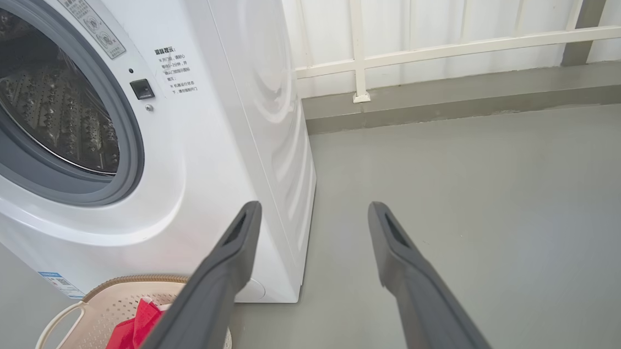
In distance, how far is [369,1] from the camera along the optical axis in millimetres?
1023

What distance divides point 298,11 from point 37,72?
0.853 meters

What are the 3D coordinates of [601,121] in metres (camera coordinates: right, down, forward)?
(0.986, -0.180, 0.881)

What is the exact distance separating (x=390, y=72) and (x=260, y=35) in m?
0.927

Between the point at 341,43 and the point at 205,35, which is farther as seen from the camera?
the point at 341,43

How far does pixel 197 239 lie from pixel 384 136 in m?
0.822

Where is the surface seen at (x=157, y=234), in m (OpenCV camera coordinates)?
(-0.261, 0.103, 0.454)

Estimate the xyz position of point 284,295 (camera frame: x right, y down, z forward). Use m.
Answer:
(-0.050, 0.236, 0.530)

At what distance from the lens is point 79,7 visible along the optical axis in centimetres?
26.9

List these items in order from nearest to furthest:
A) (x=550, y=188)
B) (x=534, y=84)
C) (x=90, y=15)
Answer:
1. (x=90, y=15)
2. (x=550, y=188)
3. (x=534, y=84)

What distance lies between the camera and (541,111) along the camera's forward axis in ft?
3.304

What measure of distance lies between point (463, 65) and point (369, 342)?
1186 millimetres

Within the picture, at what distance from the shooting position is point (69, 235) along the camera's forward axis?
1.623ft

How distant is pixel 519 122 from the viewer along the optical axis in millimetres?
974

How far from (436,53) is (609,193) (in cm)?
72.7

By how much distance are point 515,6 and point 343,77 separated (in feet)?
2.268

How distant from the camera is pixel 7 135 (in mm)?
437

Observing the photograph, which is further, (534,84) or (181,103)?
(534,84)

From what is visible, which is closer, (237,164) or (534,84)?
(237,164)

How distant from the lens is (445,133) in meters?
1.012

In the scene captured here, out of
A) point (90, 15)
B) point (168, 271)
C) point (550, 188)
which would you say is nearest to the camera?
point (90, 15)

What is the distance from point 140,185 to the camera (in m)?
0.422

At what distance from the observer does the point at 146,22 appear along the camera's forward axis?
10.19 inches
